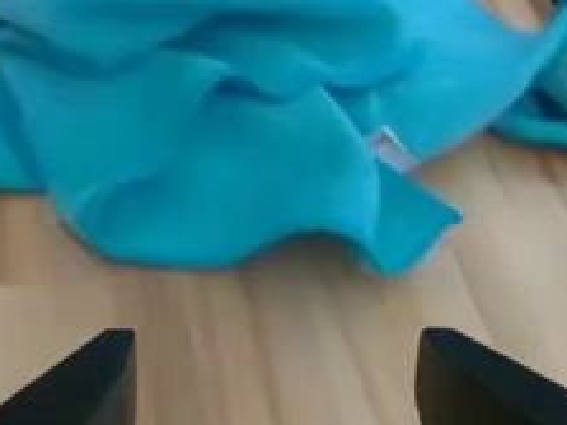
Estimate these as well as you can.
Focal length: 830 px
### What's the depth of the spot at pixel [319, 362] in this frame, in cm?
About 28.9 centimeters.

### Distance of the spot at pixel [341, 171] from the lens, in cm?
About 29.9 centimeters.

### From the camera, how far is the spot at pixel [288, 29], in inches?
About 13.0 inches.

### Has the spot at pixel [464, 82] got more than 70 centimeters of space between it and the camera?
No.

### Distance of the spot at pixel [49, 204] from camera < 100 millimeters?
No.

